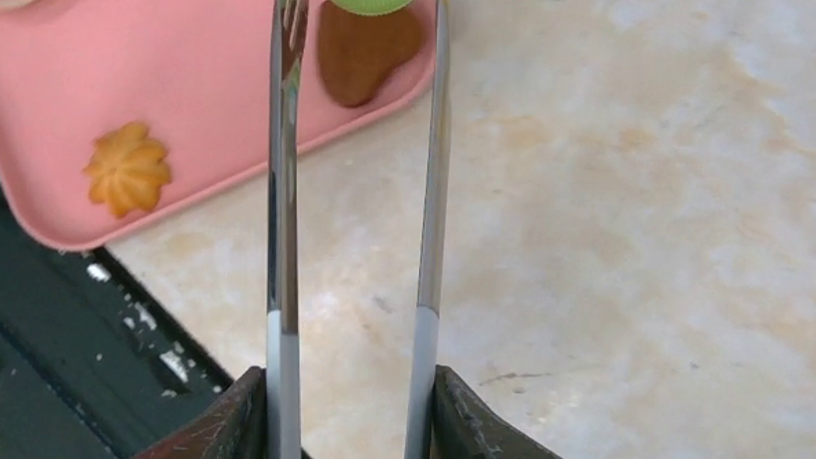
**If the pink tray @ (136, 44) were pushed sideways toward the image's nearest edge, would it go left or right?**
Left.

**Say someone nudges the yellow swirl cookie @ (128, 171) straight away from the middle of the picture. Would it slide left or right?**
Left.

